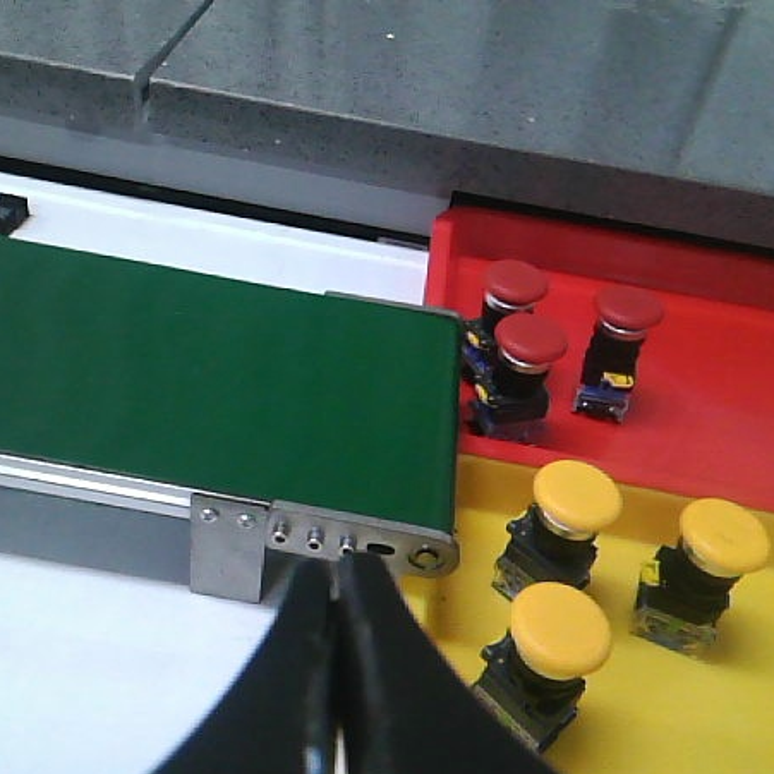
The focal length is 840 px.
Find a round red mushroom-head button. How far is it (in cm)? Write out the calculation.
Location: (635, 309)
Endpoints: (596, 303), (662, 314)
Span in pixels = √((662 - 596)² + (314 - 303)²) = 67 px
True span ≈ 3.6 cm
Depth = focal length × true span / span in pixels = 840 × 3.6 / 67 = 45.1 cm
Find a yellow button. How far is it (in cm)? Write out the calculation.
Location: (558, 627)
Endpoints: (510, 630), (610, 630)
Span in pixels = 610 - 510 = 100 px
True span ≈ 3.6 cm
Depth = focal length × true span / span in pixels = 840 × 3.6 / 100 = 30.2 cm
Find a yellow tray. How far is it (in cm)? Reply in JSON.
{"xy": [769, 730], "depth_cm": 37.3}
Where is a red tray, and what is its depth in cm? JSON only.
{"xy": [761, 395], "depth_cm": 54.6}
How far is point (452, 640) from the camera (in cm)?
38.9
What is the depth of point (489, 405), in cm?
45.8
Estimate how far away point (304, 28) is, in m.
0.674
